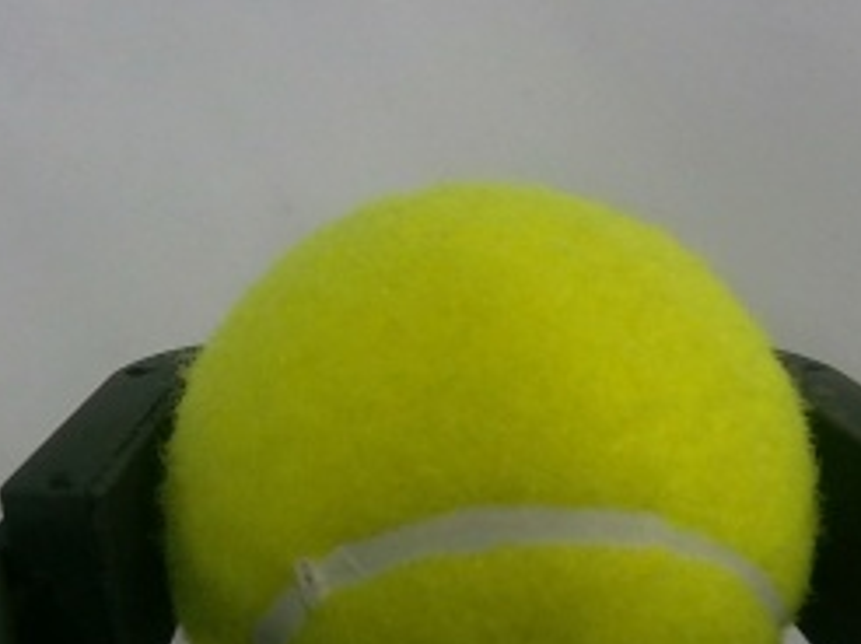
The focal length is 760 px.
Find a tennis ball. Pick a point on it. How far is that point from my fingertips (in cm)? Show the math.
Where the fingertips would meet: pixel (472, 456), depth ≈ 11.2 cm
Tennis ball: pixel (488, 495), depth ≈ 6.1 cm
Ahead = object depth - fingertip depth = 6.1 - 11.2 = -5.1 cm
Right of the fingertips ≈ -0.3 cm
Down from the fingertips ≈ 0.0 cm
Total distance = sqrt(ahead^2 + right^2 + down^2) = sqrt((-5.1)^2 + (-0.3)^2 + 0.0^2) = 5.1 cm
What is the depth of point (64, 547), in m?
0.071
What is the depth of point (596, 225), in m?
0.073
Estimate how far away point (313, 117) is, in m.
0.143
